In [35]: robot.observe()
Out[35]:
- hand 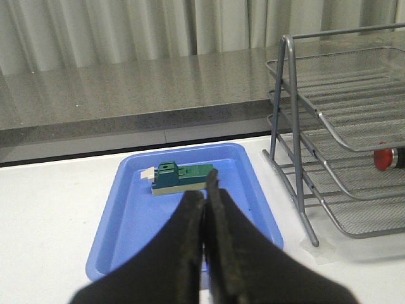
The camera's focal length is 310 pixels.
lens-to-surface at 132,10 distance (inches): 48.6
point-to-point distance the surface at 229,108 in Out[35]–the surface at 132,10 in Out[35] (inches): 29.8
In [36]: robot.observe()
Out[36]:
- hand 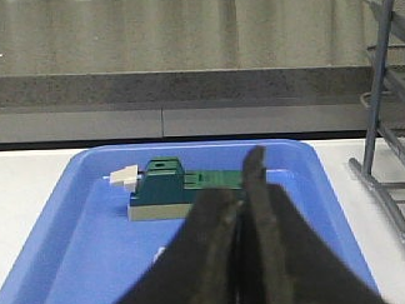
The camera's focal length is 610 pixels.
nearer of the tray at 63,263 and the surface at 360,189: tray at 63,263
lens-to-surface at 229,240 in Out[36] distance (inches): 4.0
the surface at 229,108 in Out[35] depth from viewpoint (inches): 28.3
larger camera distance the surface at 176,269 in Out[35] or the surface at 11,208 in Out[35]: surface at 11,208 in Out[35]
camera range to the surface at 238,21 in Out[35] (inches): 48.7
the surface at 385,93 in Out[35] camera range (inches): 19.8
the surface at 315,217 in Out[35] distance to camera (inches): 19.3
